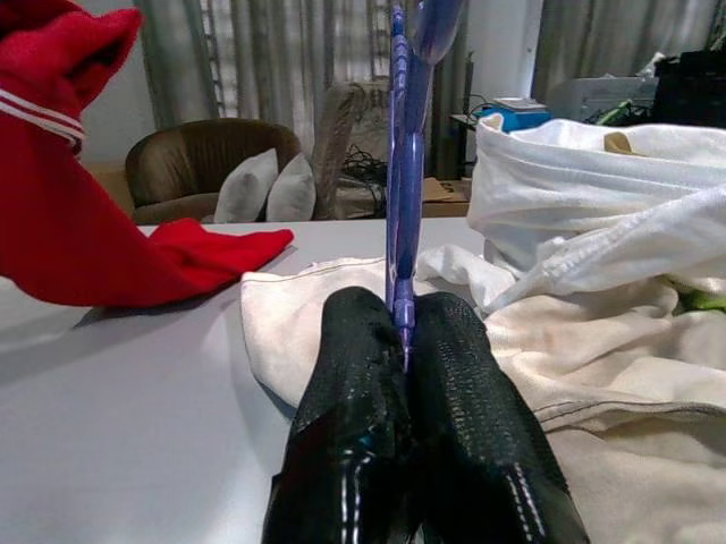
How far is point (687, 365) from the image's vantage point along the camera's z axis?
199mm

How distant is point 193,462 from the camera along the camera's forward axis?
0.274m

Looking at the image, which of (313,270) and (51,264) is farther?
(313,270)

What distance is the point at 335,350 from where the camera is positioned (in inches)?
2.81

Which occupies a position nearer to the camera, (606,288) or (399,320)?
(399,320)

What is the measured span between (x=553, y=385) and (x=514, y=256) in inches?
5.82

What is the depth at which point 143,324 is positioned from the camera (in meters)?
0.427

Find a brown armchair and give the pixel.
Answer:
[214,163]

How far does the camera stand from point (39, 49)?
24.8 centimetres

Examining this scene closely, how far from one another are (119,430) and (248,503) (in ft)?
0.378

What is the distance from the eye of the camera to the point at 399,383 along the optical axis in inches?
2.67

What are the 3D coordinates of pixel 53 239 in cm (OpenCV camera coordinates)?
(-22.5, -2.0, 32.7)

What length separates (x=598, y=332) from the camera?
21.8 cm

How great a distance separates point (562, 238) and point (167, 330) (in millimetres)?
340

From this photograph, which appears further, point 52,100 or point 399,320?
point 52,100

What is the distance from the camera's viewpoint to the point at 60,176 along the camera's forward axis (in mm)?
295

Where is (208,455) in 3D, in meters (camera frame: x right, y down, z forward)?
(-0.097, 0.114, 0.279)

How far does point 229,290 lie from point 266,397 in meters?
0.194
